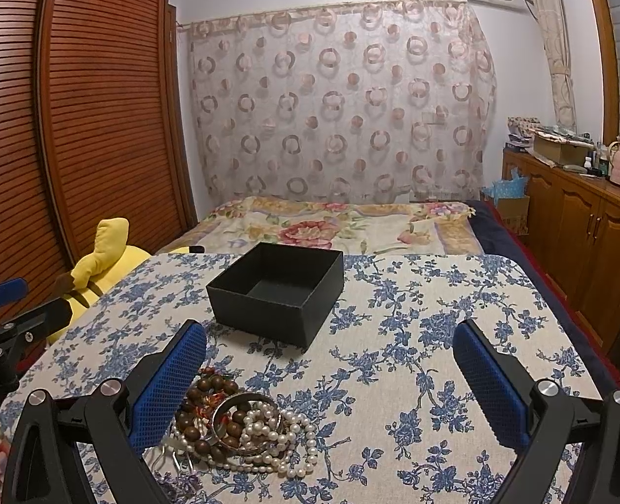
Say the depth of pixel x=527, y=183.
Roughly 1.57 m
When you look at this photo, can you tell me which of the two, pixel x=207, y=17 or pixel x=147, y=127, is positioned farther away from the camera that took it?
Pixel x=207, y=17
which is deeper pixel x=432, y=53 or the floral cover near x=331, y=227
Pixel x=432, y=53
